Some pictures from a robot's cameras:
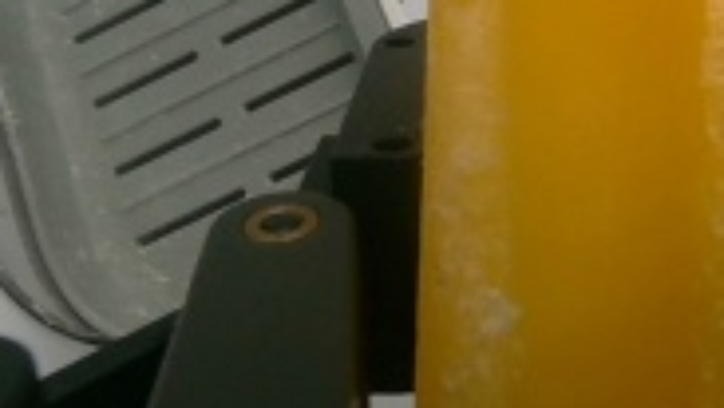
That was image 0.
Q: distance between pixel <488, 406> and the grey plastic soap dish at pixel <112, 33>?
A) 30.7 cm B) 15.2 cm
B)
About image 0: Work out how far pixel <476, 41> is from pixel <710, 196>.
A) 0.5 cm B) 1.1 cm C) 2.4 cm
C)
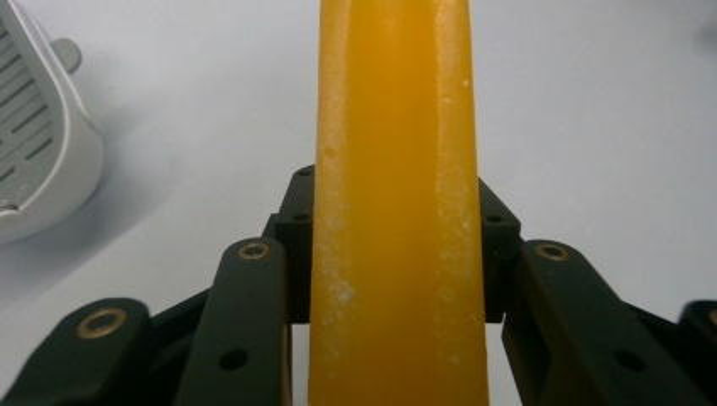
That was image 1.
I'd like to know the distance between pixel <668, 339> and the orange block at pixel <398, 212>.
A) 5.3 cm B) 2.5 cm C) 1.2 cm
A)
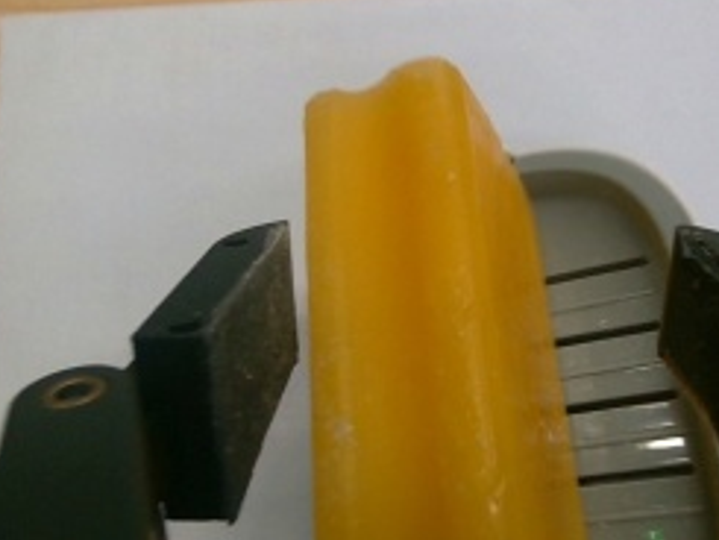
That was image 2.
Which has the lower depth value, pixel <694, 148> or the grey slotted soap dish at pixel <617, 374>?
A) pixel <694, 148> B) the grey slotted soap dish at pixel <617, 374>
B)
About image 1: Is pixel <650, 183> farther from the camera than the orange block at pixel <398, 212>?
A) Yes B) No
A)
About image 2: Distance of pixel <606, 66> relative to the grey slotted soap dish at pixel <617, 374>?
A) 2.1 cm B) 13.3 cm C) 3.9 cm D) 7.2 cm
B)
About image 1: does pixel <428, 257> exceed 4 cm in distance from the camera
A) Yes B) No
A)
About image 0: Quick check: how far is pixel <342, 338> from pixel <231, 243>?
1.7 cm.
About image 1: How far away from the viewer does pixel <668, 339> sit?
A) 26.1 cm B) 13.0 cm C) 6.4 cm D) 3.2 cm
C)
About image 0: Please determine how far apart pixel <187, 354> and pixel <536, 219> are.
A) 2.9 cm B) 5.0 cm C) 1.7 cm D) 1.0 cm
A)
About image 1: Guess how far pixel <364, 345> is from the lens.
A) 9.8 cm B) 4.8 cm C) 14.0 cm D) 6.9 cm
D)
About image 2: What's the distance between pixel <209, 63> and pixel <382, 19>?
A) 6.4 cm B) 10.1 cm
A)
